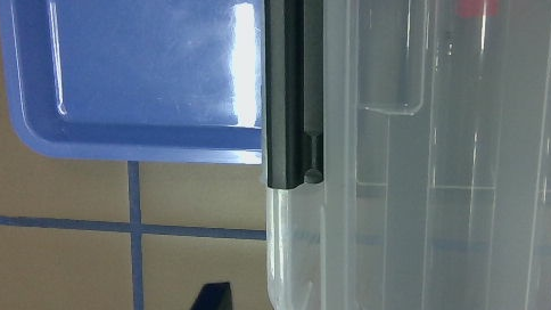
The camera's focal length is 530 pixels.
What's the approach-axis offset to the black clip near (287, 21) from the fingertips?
4.7 in.

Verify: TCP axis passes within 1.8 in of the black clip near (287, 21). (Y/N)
N.

